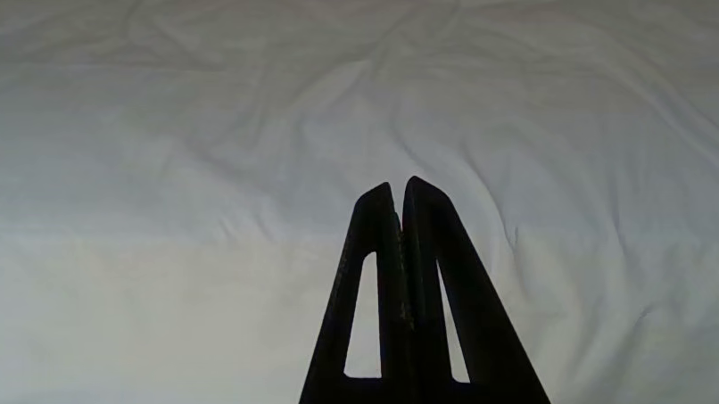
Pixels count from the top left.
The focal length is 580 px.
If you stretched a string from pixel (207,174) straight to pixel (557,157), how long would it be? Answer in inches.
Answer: I get 9.1 in.
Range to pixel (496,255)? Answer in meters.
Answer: Somewhere near 0.380 m.
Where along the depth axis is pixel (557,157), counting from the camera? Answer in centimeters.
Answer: Somewhere near 38.5 cm.
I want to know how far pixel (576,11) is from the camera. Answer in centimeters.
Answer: About 52.2 cm from the camera.
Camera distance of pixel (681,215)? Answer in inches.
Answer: 14.5 in, roughly.
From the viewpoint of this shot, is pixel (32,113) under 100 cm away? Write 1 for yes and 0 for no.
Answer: 1
